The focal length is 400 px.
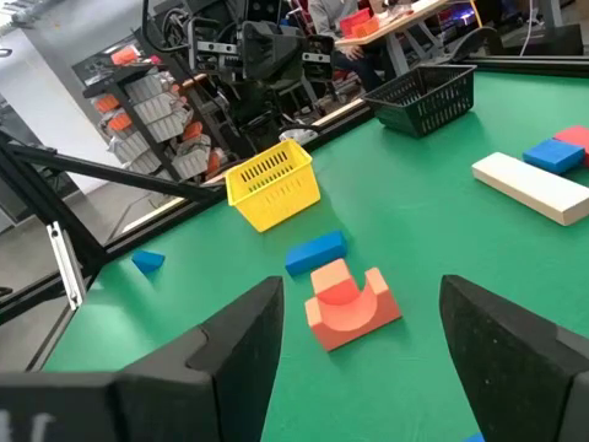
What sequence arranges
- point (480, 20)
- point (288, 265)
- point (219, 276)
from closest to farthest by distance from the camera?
1. point (288, 265)
2. point (219, 276)
3. point (480, 20)

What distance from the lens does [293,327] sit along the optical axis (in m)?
0.337

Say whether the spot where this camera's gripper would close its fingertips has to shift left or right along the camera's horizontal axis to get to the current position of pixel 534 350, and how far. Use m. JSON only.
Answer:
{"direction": "right", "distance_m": 0.021}

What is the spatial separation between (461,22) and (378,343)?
381.4cm

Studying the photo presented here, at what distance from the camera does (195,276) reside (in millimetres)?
510

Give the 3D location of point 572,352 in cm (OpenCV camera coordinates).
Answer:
(4.4, 2.1, 5.9)

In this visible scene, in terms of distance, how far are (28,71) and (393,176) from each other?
5072 millimetres

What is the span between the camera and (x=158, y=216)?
0.731 meters

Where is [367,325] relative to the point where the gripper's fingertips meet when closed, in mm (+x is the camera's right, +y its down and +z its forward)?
(35, 57, 173)

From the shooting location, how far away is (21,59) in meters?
4.297

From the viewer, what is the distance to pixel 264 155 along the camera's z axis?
1.956 feet

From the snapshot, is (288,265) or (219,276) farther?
(219,276)

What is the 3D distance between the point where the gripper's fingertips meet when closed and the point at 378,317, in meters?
0.183

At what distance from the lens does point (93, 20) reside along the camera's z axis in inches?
166.69

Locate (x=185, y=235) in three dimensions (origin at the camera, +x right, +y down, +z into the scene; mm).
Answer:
(-176, 23, 659)

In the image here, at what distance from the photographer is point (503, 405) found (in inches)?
2.82

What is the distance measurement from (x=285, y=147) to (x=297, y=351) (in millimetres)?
359

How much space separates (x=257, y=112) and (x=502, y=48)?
1.469 feet

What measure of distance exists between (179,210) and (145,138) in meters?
2.139

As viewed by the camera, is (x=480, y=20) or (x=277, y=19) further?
(x=480, y=20)

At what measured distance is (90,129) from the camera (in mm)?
4614

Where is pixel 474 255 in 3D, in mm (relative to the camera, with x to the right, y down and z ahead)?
(142, 28, 302)

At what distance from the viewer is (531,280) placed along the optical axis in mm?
254

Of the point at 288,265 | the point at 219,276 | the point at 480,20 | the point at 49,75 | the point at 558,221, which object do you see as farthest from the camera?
the point at 49,75

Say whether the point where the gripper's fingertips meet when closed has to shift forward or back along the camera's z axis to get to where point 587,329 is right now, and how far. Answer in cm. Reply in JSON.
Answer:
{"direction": "forward", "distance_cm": 10.0}

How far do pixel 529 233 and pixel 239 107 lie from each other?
1.519 feet

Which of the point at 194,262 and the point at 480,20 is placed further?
the point at 480,20
